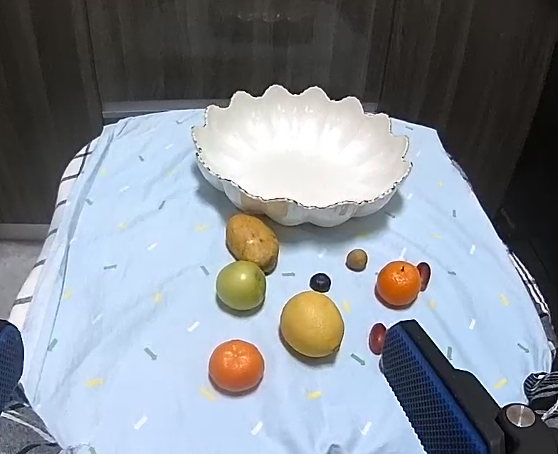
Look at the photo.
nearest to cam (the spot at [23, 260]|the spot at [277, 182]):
spot at [277, 182]
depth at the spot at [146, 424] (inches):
12.5
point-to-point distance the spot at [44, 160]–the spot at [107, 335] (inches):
26.9
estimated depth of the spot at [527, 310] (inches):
16.9
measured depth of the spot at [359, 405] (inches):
13.8
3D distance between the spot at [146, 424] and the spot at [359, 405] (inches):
7.0
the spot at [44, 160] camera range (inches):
34.9
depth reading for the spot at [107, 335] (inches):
14.7
